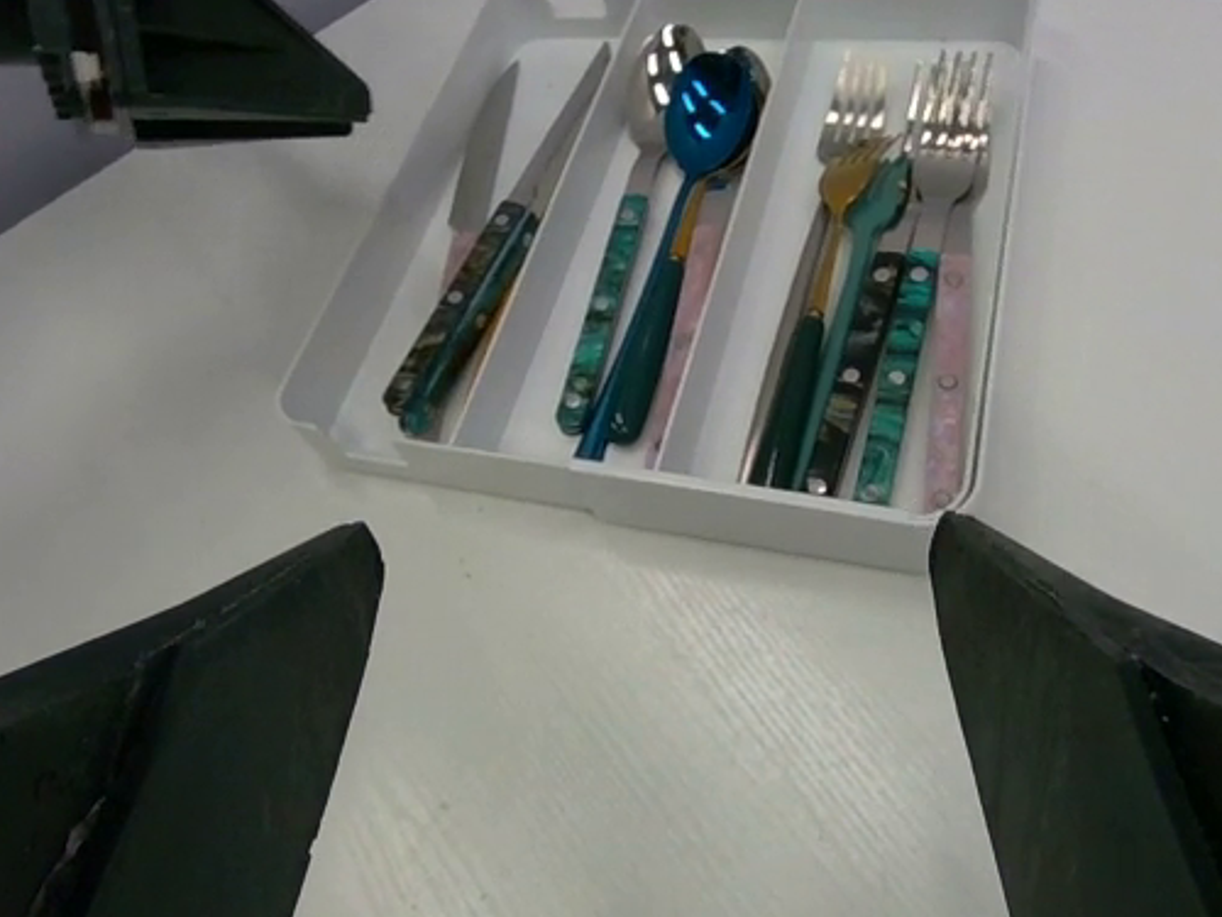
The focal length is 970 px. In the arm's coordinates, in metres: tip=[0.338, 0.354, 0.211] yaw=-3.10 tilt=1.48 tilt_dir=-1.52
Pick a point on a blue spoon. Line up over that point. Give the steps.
Blue spoon: pixel (712, 113)
Spot straight below the gripper: (783, 816)
Gap right in the image ≈ -0.007 m
Gap up in the image ≈ 0.280 m
Image right, in the arm's axes = (cos(yaw), sin(yaw)) = (cos(-3.10), sin(-3.10)) = (-0.999, -0.042)
Image up, in the arm's axes = (-sin(yaw), cos(yaw)) = (0.042, -0.999)
Move = gap right * image right + gap up * image up = -0.007 * (-0.999, -0.042) + 0.280 * (0.042, -0.999) = (0.019, -0.279) m
Goal = tip + move = (0.338, 0.354) + (0.019, -0.279) = (0.357, 0.075) m
Distance to move = sqrt(0.019^2 + (-0.279)^2) = 0.280 m
Lined up to begin with (within 0.02 m)? 0.280 >= 0.02, so no
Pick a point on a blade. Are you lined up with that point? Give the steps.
Blade: pixel (548, 162)
Spot straight below the gripper: (783, 816)
Gap right in the image ≈ -0.089 m
Gap up in the image ≈ 0.293 m
Image right, in the arm's axes = (cos(yaw), sin(yaw)) = (cos(-3.10), sin(-3.10)) = (-0.999, -0.042)
Image up, in the arm's axes = (-sin(yaw), cos(yaw)) = (0.042, -0.999)
Move = gap right * image right + gap up * image up = -0.089 * (-0.999, -0.042) + 0.293 * (0.042, -0.999) = (0.101, -0.289) m
Goal = tip + move = (0.338, 0.354) + (0.101, -0.289) = (0.439, 0.065) m
Distance to move = sqrt(0.101^2 + (-0.289)^2) = 0.306 m
Lined up (within 0.02 m)? 0.306 >= 0.02, so no
